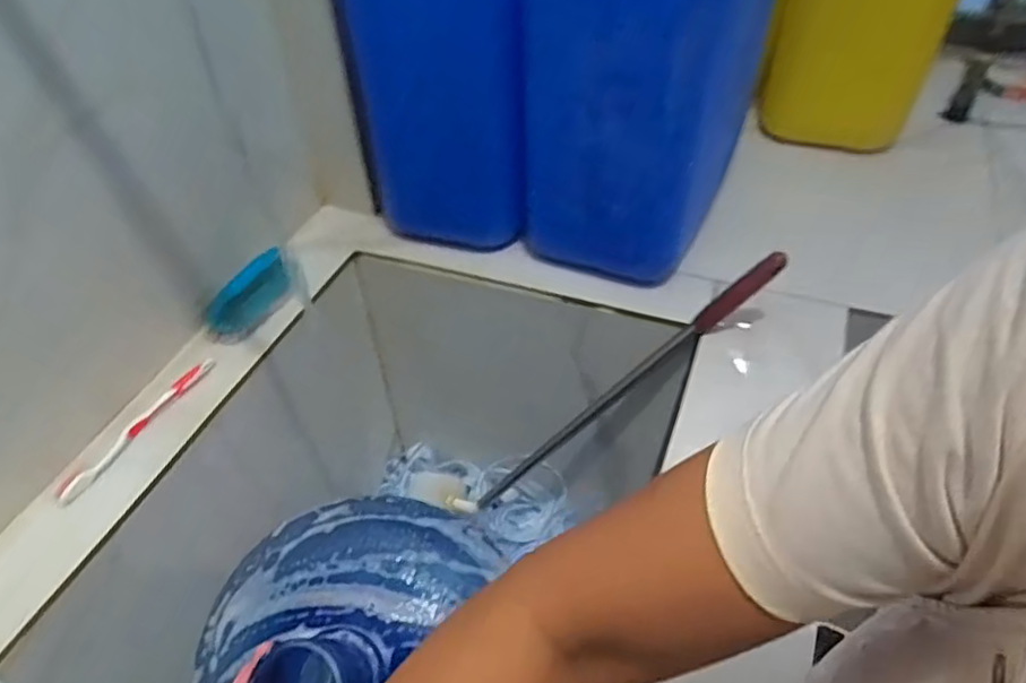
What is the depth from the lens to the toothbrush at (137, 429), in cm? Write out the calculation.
Edges: (57, 502), (214, 360)
Actual span parallel to the image plane: about 19.4 cm
Span in the image = sqrt((214 - 57)^2 + (502 - 360)^2) = 212 px
Focal length: about 680 px
Depth = focal length * actual span / span in the image = 680 * 19.4 / 212 = 62.2 cm
